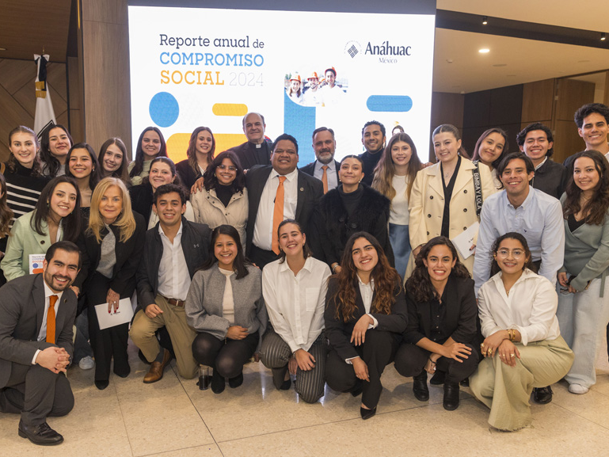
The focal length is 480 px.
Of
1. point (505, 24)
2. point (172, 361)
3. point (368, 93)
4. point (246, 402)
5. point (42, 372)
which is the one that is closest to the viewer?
point (42, 372)

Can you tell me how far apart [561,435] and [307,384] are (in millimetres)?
1377

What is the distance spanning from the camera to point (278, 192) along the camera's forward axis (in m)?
3.57

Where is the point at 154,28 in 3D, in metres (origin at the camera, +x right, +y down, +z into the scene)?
(-1.51, -2.00, 4.71)

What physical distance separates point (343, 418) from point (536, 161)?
2.33 metres

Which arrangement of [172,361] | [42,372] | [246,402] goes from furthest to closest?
[172,361] → [246,402] → [42,372]

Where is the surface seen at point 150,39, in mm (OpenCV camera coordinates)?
(-1548, -1894, 4709)

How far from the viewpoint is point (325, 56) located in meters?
5.14

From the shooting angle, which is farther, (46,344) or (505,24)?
(505,24)

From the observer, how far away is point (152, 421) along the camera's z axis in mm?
2633

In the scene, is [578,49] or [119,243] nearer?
[119,243]

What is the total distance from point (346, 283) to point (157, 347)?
1.39m

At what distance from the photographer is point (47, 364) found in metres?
2.40

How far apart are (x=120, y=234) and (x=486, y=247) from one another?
94.9 inches

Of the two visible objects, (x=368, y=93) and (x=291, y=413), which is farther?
(x=368, y=93)

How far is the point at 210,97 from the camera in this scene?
4.91 metres

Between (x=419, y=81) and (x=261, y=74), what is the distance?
68.4 inches

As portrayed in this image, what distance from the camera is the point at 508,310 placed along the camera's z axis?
2924 millimetres

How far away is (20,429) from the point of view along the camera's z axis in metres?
2.41

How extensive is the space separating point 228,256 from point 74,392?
1323mm

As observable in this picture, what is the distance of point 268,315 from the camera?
3149 millimetres

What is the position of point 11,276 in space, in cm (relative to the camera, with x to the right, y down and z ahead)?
(-180, 29, 283)

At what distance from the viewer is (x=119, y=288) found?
3.19 metres
